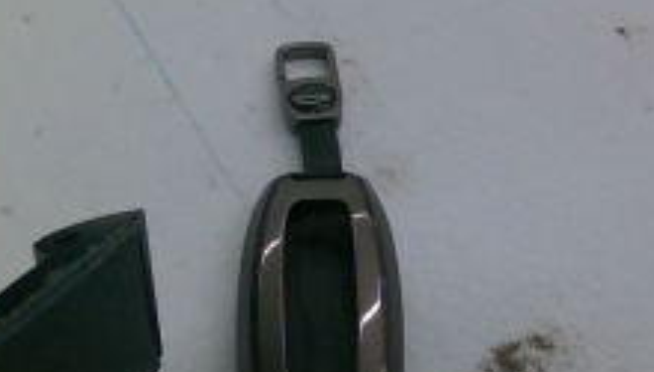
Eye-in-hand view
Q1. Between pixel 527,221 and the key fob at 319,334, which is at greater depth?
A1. pixel 527,221

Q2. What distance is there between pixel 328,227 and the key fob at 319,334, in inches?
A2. 1.2 inches

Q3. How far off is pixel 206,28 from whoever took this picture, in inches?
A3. 9.9 inches

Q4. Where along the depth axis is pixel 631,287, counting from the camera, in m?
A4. 0.178 meters

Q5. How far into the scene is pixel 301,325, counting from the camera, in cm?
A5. 15.9 centimeters

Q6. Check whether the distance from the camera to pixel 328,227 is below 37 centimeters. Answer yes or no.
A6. yes

